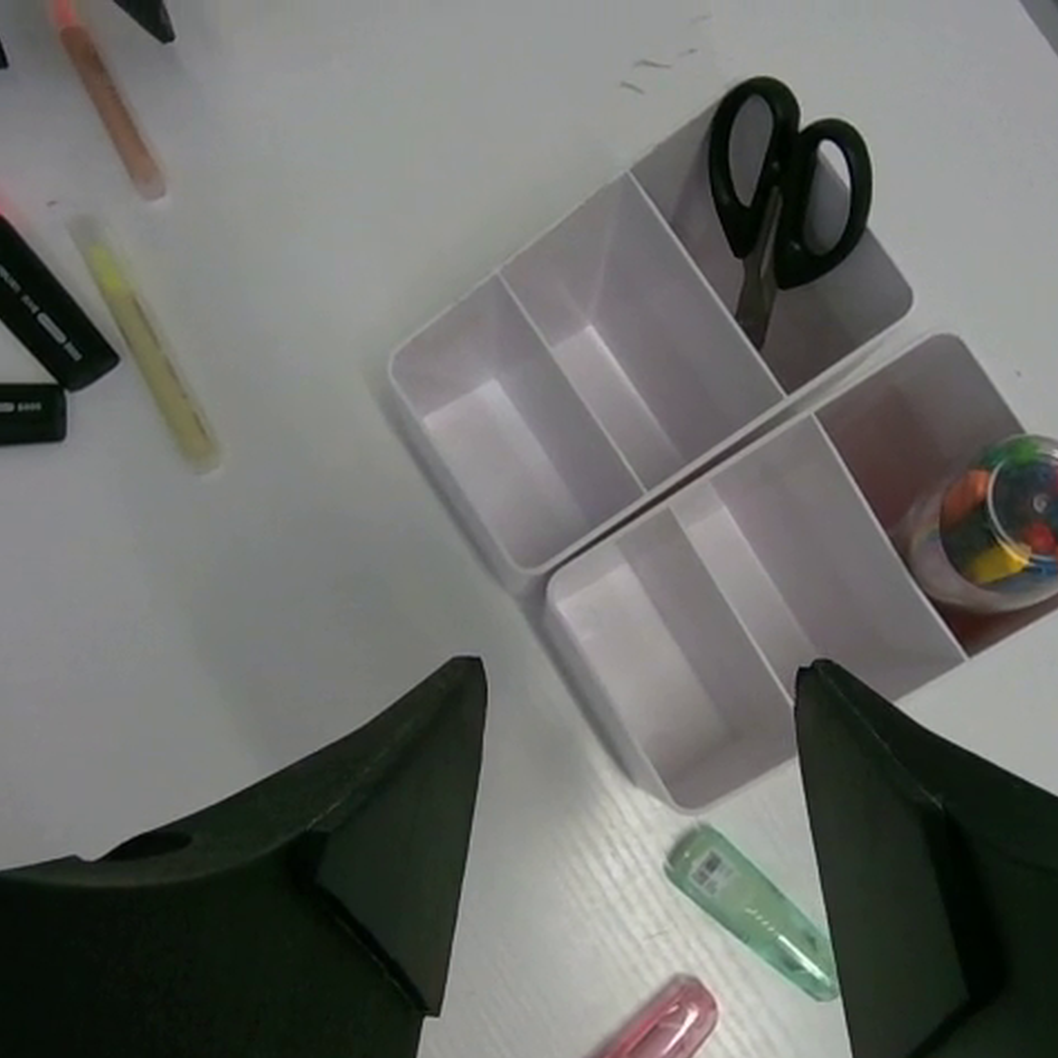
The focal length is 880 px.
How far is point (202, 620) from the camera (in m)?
0.34
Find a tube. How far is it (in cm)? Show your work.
Location: (1021, 515)
Opposite edges: (967, 469), (1054, 596)
Apparent size = √((1054 - 967)² + (596 - 469)²) = 154 px
Actual size ≈ 4.4 cm
Distance from the camera = focal length × actual size / apparent size = 880 × 4.4 / 154 = 25.1 cm
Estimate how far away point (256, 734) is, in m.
0.34
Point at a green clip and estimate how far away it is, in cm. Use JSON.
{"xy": [752, 911], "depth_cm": 34.7}
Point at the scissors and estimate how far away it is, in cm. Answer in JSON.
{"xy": [786, 191], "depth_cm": 28.4}
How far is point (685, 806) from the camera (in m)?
0.30
